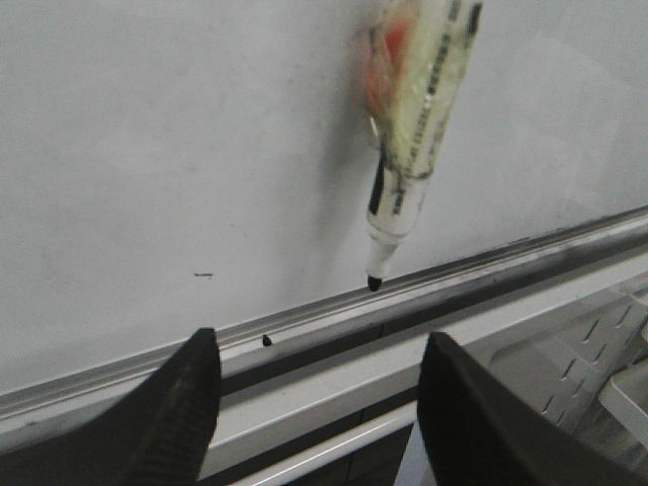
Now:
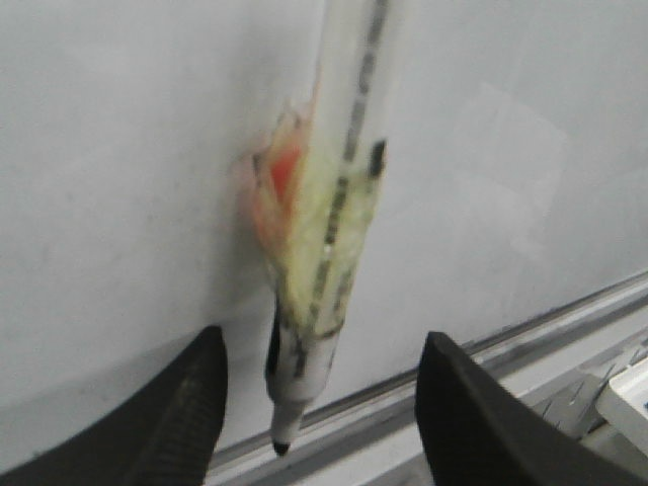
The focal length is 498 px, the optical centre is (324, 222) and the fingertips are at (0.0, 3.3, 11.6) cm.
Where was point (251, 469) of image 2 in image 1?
[341, 321]
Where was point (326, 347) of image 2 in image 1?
[419, 188]
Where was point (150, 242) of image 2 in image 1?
[289, 101]
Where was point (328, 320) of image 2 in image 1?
[423, 163]
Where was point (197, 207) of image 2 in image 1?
[323, 75]
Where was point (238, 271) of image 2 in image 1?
[348, 137]
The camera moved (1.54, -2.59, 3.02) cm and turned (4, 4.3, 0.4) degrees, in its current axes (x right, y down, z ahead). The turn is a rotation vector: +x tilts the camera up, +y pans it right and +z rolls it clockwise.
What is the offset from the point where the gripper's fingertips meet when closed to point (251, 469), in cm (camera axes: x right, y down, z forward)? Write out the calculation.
Match in image 1: (341, 321)
Lens distortion: small
Without the rotation = (341, 321) rotated by (-4, -4.3, -0.4) degrees = (304, 358)
Parallax in y = 358 - 469 = -111 px
Pixels from centre = 358 - 222 = 136 px
Depth = (focal length * move down - pixels from centre * move ahead) / parallax = (498 * (-2.59) - 136 * 3.02) / (-111) = (-1289.82 - 410.72) / (-111) = -1700.54 / (-111) = 15.3 cm
Right of the camera = (x - centre x) * depth / focal length = (251 - 324) * 15.3 / 498 = -2.2 cm
Down from the camera = (y - centre y) * depth / focal length = (469 - 222) * 15.3 / 498 = 7.6 cm
From the fingertips = (right, down, depth) - fingertips = (-2.2, 7.6, 15.3) - (0.0, 3.3, 11.6) = (-2.2, 4.3, 3.7) cm
Would closing now pinch that exact spot? no
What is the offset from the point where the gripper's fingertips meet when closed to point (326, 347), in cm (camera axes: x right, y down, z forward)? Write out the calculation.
Match in image 1: (419, 188)
Lens distortion: small
Without the rotation = (419, 188) rotated by (-4, -4.3, -0.4) degrees = (380, 222)
Parallax in y = 222 - 347 = -125 px
Pixels from centre = 222 - 222 = 0 px
Depth = (focal length * move down - pixels from centre * move ahead) / parallax = (498 * (-2.59) - 0 * 3.02) / (-125) = (-1289.82 - 0) / (-125) = -1289.82 / (-125) = 10.3 cm
Right of the camera = (x - centre x) * depth / focal length = (326 - 324) * 10.3 / 498 = 0.0 cm
Down from the camera = (y - centre y) * depth / focal length = (347 - 222) * 10.3 / 498 = 2.6 cm
From the fingertips = (right, down, depth) - fingertips = (0.0, 2.6, 10.3) - (0.0, 3.3, 11.6) = (0.0, -0.7, -1.3) cm
Would closing now pinch that exact spot? maybe
